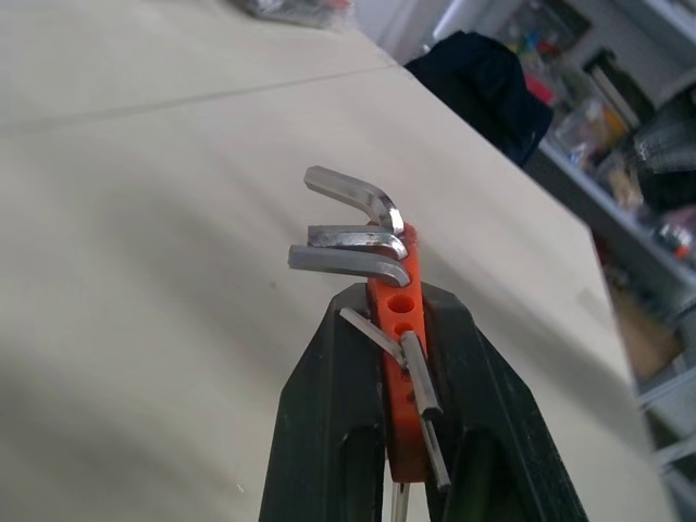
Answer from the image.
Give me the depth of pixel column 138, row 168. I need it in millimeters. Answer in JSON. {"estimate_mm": 187}
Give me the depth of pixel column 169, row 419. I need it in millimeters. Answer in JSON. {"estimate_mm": 124}
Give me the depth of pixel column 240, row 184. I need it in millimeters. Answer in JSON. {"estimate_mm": 223}
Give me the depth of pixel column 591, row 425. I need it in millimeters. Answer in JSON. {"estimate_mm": 277}
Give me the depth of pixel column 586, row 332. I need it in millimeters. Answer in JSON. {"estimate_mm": 386}
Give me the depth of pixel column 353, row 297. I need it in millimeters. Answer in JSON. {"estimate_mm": 82}
